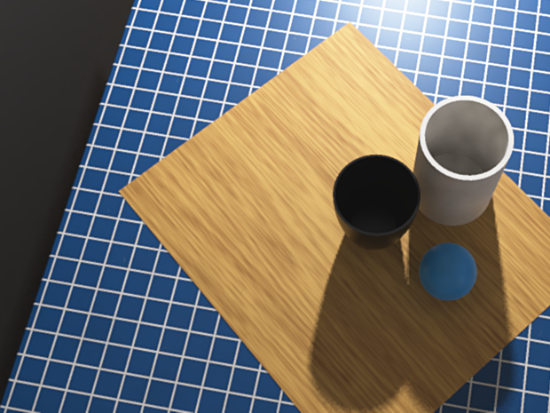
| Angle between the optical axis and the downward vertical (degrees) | 22 deg |
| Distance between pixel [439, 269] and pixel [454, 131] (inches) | 5.8 inches |
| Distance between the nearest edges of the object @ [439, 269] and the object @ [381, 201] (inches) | 1.1 inches |
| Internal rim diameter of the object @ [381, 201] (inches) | 3.1 inches |
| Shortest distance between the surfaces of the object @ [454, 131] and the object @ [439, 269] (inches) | 1.2 inches |
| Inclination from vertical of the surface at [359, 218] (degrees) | 90 deg |
